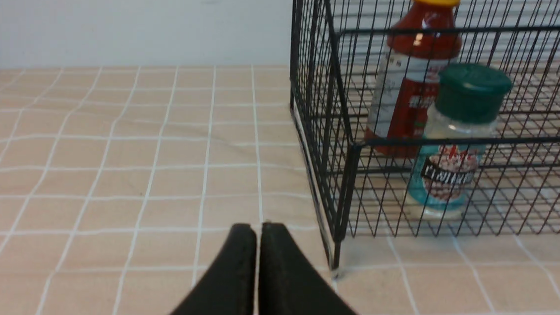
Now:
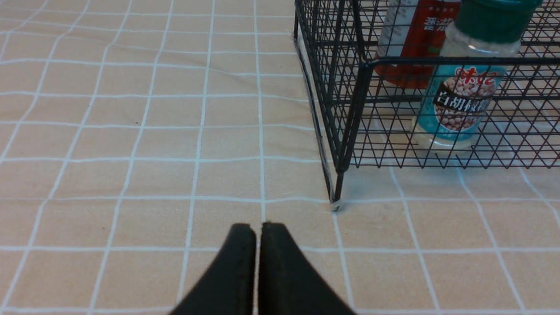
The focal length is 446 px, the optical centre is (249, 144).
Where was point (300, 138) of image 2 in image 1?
[298, 205]
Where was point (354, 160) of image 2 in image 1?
[349, 230]
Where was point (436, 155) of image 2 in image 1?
[428, 223]
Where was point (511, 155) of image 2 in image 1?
[500, 222]
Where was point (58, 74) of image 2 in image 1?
[67, 148]
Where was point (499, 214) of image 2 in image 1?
[492, 280]
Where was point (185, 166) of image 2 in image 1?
[187, 236]
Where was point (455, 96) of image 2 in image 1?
[440, 170]
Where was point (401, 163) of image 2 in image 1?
[395, 232]
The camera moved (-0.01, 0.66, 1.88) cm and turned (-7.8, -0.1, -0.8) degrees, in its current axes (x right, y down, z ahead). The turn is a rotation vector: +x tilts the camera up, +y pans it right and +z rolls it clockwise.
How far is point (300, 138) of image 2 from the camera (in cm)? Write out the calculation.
Same point in image 1: (298, 205)
Lens distortion: small
With the camera's turn undone = (298, 205) rotated by (7.8, 0.1, 0.8) degrees = (298, 145)
Shift in y = 145 − 138 = 7 px, too small to triangulate
Estimated depth ≈ 35.2 cm
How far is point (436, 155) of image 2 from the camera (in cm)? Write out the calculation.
Same point in image 1: (428, 223)
Lens distortion: small
With the camera's turn undone = (428, 223) rotated by (7.8, 0.1, 0.8) degrees = (426, 164)
Shift in x = 426 − 436 = -10 px
Pixels from centre = 426 − 249 = 177 px
Depth = (focal length × move right − pixels from centre × move ahead) ÷ shift = (446 × (-0.01) − 177 × 1.88) ÷ (-10) = (-4.46 − 332.76) ÷ (-10) = -337.22 ÷ (-10) = 33.7 cm
